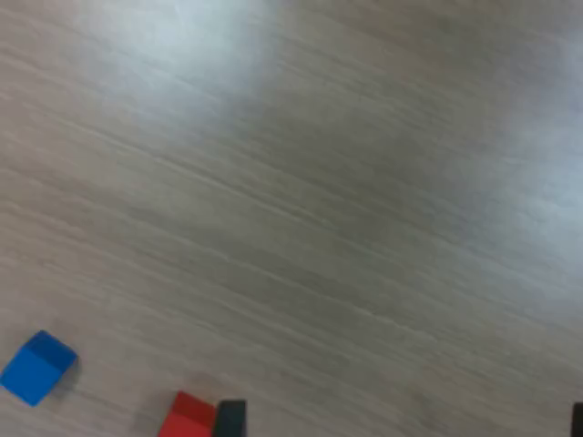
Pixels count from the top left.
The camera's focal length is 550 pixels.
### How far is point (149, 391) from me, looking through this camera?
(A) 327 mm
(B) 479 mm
A

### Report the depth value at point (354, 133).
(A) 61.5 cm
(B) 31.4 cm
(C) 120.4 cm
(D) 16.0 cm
B

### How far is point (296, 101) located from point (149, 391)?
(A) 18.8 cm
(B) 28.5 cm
A

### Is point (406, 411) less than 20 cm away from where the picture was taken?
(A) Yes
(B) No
B

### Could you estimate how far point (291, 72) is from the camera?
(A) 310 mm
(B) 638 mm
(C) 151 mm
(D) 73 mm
A

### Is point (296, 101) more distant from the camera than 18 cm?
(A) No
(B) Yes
B

